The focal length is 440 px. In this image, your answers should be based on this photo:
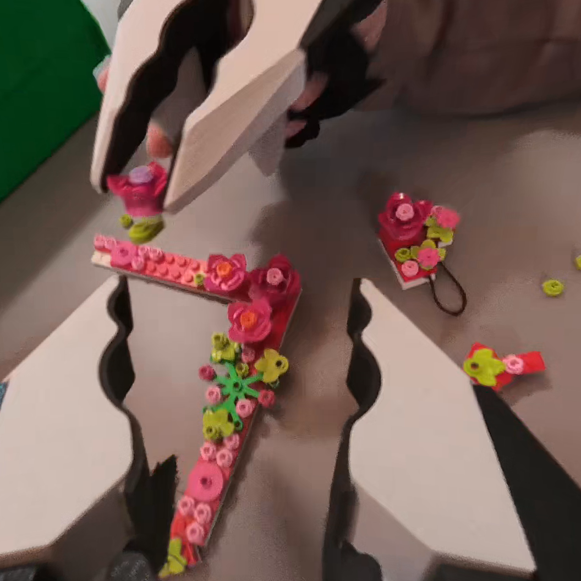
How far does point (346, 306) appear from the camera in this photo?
0.229m

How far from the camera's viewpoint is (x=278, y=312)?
224 millimetres

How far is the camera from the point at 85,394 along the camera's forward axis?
0.081 metres

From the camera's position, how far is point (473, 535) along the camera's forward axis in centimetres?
6.5

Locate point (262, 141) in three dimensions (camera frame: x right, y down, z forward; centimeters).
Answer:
(-1.3, -5.6, 17.4)

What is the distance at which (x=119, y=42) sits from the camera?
157 millimetres

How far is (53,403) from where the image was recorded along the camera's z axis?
78 millimetres

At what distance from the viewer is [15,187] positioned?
29.6 centimetres

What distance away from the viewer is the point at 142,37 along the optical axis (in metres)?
0.155

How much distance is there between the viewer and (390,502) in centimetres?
6.8
